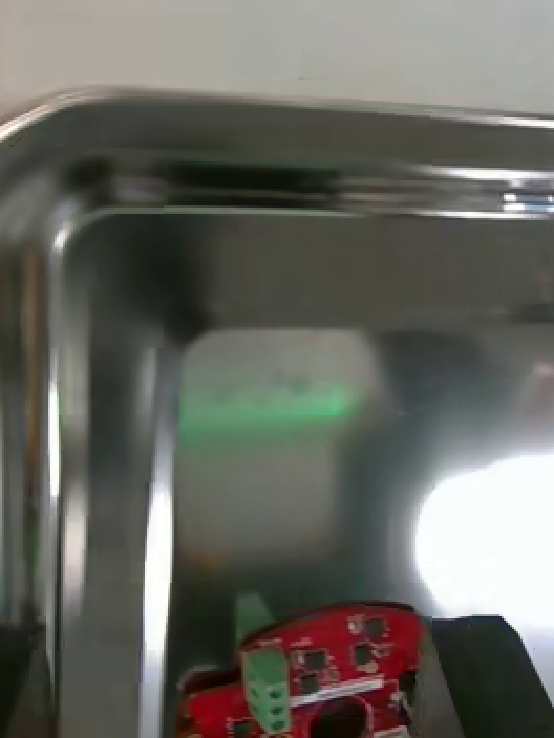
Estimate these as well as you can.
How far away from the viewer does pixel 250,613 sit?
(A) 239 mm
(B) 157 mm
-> A
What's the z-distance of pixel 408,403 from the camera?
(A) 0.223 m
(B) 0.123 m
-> A
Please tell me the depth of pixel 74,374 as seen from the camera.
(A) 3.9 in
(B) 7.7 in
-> B
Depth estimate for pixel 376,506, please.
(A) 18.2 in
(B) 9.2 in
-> B
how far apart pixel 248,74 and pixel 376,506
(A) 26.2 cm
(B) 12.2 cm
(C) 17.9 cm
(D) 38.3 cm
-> B
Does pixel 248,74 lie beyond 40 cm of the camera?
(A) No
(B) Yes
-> A
